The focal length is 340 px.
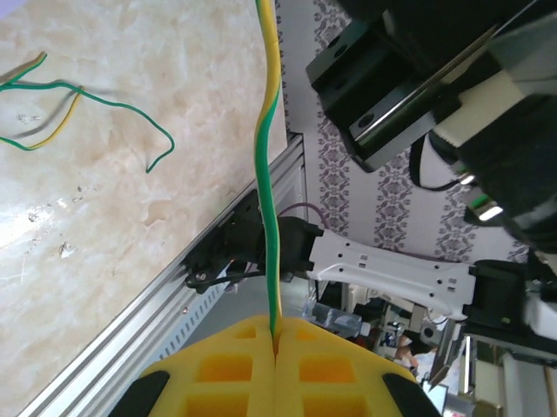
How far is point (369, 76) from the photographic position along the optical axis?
0.116 metres

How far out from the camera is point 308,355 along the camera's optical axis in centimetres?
7.2

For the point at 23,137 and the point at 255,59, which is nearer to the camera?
the point at 23,137

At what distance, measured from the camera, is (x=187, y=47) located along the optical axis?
39.2cm

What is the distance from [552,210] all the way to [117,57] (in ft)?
1.124

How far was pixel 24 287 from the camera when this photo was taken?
0.275 metres

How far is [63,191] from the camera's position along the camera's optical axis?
0.954 feet

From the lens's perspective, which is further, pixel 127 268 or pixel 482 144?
pixel 127 268

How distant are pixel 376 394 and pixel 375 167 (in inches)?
2.85

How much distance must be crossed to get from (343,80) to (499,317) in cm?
37.9

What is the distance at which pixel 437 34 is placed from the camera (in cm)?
8.8

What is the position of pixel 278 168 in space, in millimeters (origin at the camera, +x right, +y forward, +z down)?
(12, 670, -85)

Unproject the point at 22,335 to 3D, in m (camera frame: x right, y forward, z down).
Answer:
(-0.207, 0.279, 0.103)

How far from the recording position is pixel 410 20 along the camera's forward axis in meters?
0.086

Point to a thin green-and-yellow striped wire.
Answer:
(265,174)

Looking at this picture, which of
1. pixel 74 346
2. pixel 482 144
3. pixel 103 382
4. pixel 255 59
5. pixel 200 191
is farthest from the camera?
pixel 255 59

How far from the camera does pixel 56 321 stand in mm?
304

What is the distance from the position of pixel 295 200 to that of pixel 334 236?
324 mm
